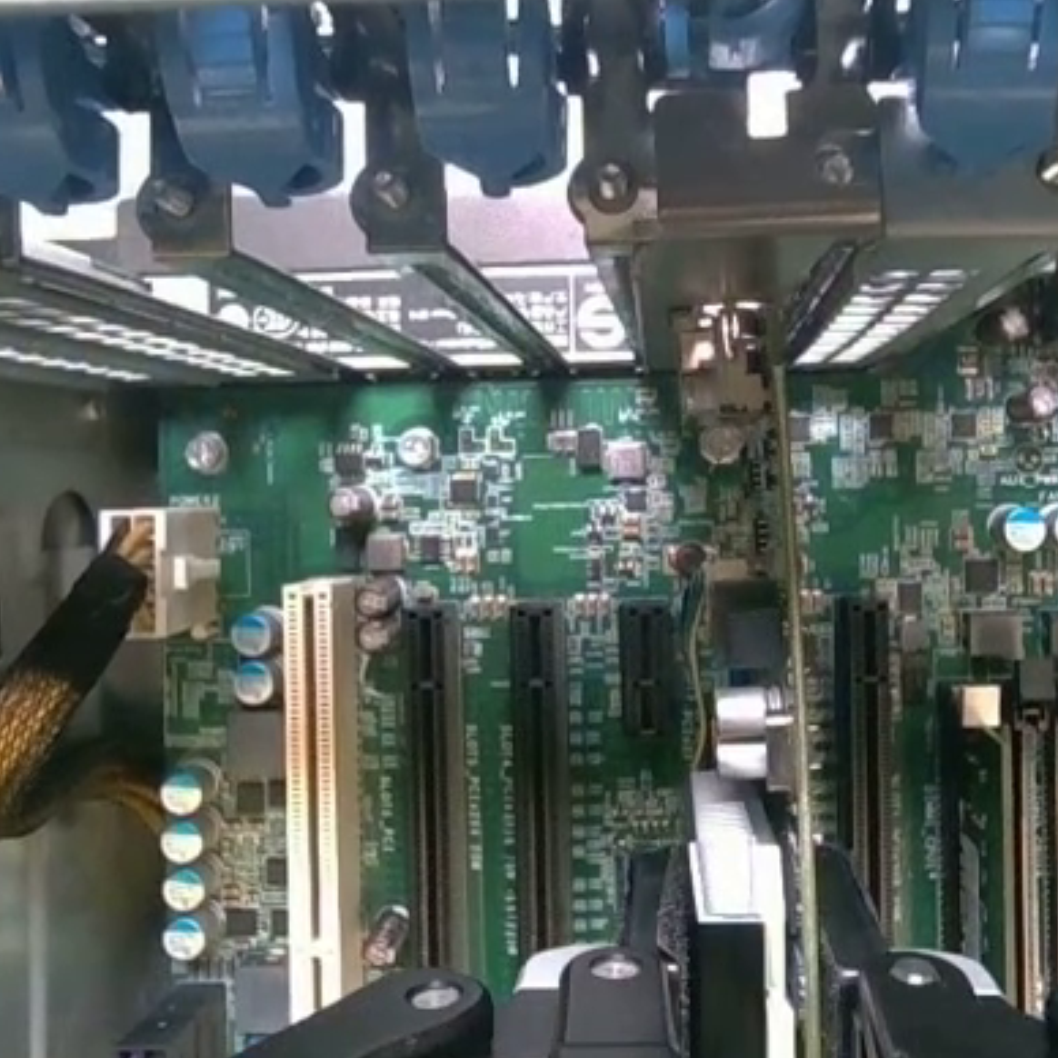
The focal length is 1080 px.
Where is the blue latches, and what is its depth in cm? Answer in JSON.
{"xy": [481, 83], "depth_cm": 8.5}
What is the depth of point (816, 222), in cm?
9.8
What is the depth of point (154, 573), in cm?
18.4
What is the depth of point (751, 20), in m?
0.089
